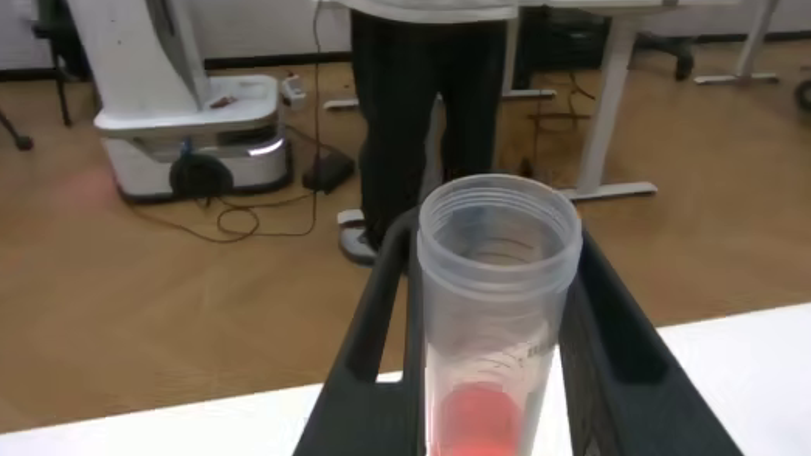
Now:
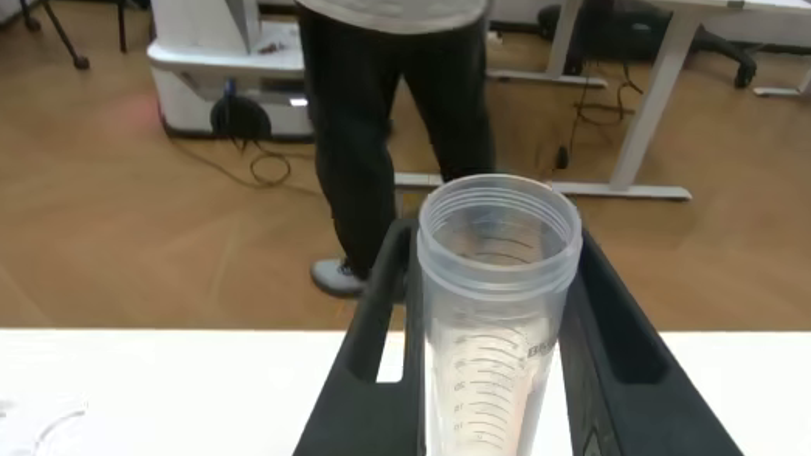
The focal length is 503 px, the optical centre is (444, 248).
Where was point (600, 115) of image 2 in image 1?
[556, 123]
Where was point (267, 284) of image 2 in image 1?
[252, 340]
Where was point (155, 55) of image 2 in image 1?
[103, 124]
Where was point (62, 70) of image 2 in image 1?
[4, 153]
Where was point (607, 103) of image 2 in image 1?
[561, 111]
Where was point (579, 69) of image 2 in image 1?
[527, 82]
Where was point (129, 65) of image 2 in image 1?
[76, 139]
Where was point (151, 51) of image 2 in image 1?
[98, 122]
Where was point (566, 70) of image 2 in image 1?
[515, 85]
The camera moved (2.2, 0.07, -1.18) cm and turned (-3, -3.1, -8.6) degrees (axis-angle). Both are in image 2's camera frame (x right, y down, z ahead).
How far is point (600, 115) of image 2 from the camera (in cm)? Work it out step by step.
In image 1: (556, 123)
Lens distortion: small
With the camera's turn undone = (556, 123) rotated by (3, 3.1, 8.6) degrees = (607, 114)
Parallax in x = 607 - 600 = 7 px, too small to triangulate
Depth ~ 228.7 cm
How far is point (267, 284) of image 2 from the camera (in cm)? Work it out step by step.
In image 1: (252, 340)
Lens distortion: small
With the camera's turn undone = (252, 340) rotated by (3, 3.1, 8.6) degrees = (274, 285)
Parallax in x = 274 - 267 = 7 px, too small to triangulate
Depth ~ 132.4 cm
